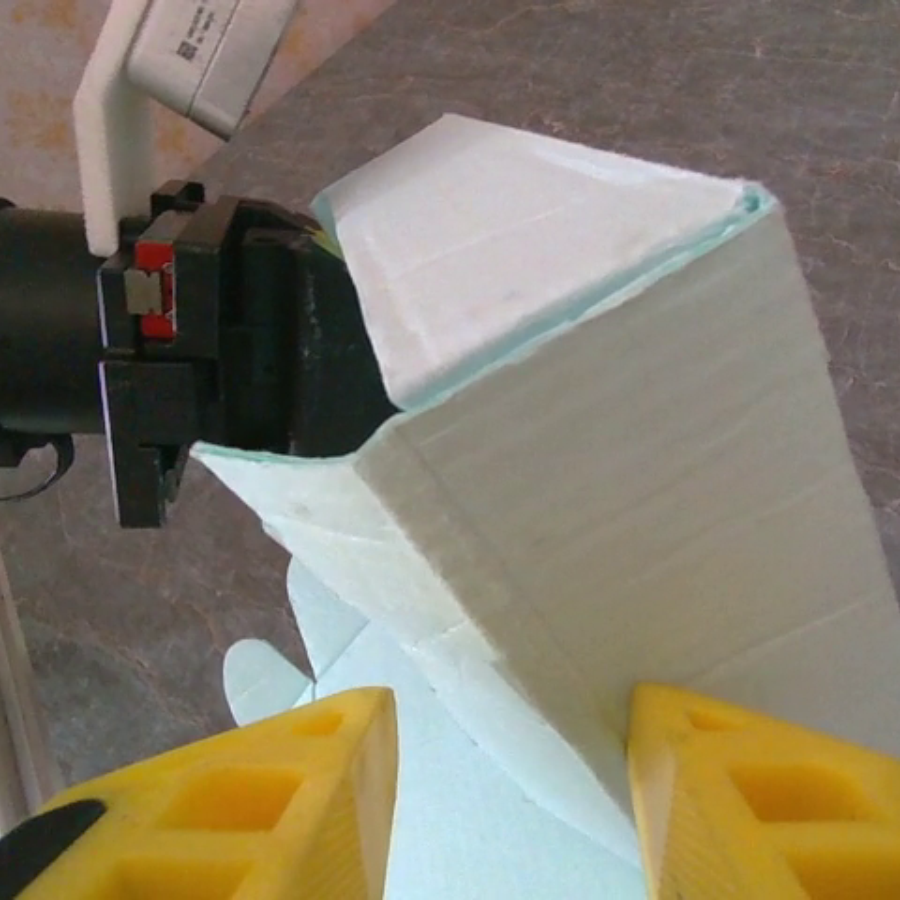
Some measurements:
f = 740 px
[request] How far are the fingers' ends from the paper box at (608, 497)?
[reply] ~3.6 cm
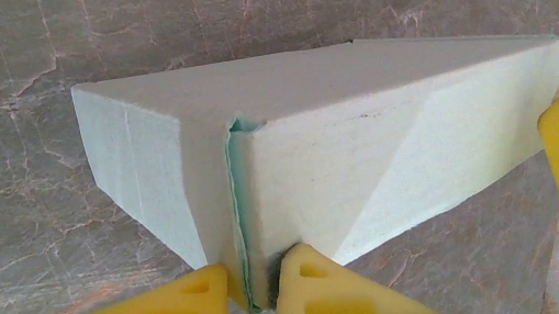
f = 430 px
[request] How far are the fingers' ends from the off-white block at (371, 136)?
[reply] ~4.1 cm
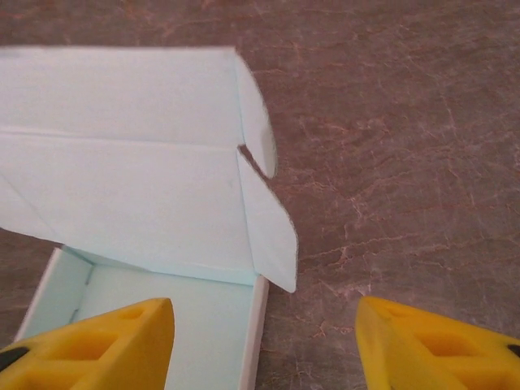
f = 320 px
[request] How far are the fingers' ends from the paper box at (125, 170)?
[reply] ~9.2 cm
